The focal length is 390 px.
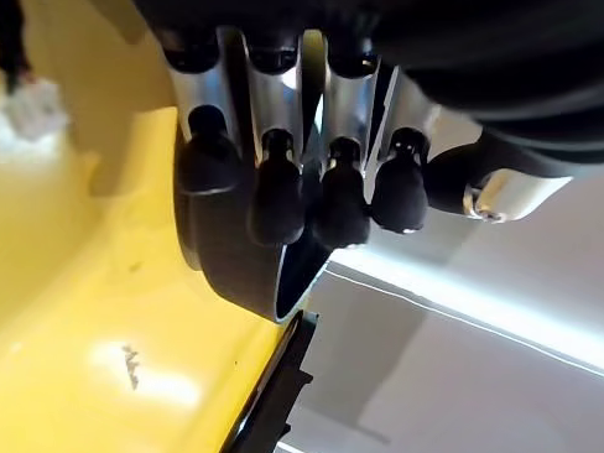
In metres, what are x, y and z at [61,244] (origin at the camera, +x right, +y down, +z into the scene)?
(-0.074, 0.006, 0.121)

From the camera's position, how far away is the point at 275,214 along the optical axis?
102 millimetres

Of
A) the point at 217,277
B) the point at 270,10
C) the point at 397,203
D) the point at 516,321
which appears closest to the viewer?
the point at 270,10

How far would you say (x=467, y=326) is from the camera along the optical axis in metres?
1.024

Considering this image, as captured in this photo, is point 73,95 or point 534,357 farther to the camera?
point 534,357

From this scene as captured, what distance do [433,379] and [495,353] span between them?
220 mm

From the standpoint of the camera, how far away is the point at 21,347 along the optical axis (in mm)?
121

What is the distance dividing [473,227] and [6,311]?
89.4cm

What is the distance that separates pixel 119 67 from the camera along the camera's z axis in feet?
0.376

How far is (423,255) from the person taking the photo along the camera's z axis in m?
0.957

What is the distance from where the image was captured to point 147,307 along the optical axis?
0.182 m

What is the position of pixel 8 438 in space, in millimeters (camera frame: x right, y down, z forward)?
(-99, 72, 130)

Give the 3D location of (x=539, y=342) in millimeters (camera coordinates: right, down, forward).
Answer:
(619, 303, 987)

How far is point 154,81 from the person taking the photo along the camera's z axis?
0.129 m

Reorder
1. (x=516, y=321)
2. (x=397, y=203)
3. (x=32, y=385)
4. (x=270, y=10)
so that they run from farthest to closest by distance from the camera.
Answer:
(x=516, y=321) > (x=32, y=385) > (x=397, y=203) > (x=270, y=10)

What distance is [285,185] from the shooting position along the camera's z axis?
0.103 m

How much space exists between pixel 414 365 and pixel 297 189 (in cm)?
120.3

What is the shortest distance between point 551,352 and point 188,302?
1.086 metres

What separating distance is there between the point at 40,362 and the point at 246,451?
39.3 cm

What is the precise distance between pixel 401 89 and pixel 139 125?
3.38 inches

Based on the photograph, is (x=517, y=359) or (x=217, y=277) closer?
(x=217, y=277)

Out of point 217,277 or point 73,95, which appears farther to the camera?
point 217,277

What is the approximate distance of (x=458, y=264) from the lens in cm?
93.9
